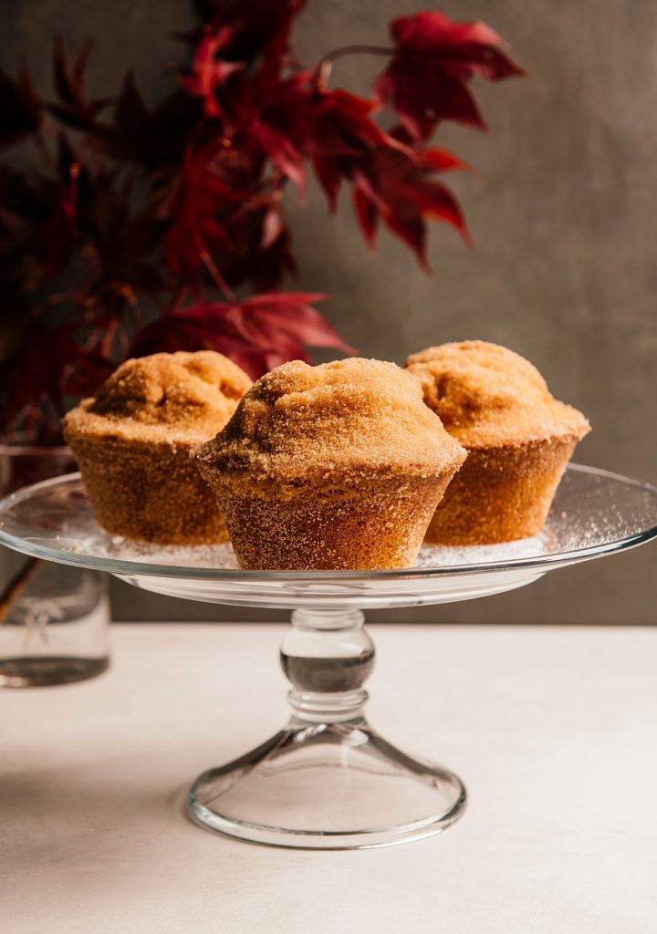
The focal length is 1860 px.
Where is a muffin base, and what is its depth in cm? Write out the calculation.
Pixel: (332, 525)
Edges: (229, 531), (431, 515)
Apparent size = sqrt((431 - 229)**2 + (531 - 515)**2) = 203 px
Physical size ~ 6.5 cm
Distance from the camera = focal length * physical size / apparent size = 1860 * 6.5 / 203 = 59.6 cm
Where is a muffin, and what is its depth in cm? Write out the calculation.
Pixel: (331, 468)
Edges: (215, 492), (456, 441)
Apparent size = sqrt((456 - 215)**2 + (492 - 441)**2) = 246 px
Physical size ~ 7.8 cm
Distance from the camera = focal length * physical size / apparent size = 1860 * 7.8 / 246 = 59.0 cm
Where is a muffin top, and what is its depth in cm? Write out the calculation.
Pixel: (331, 429)
Edges: (198, 450), (439, 421)
Apparent size = sqrt((439 - 198)**2 + (450 - 421)**2) = 243 px
Physical size ~ 7.7 cm
Distance from the camera = focal length * physical size / apparent size = 1860 * 7.7 / 243 = 58.9 cm
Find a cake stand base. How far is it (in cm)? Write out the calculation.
Pixel: (327, 760)
Edges: (323, 849), (331, 612)
Apparent size = sqrt((331 - 323)**2 + (849 - 612)**2) = 237 px
Physical size ~ 8.3 cm
Distance from the camera = focal length * physical size / apparent size = 1860 * 8.3 / 237 = 65.1 cm
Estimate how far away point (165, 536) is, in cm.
67.1
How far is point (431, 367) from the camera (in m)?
0.67
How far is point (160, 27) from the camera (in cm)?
86.2
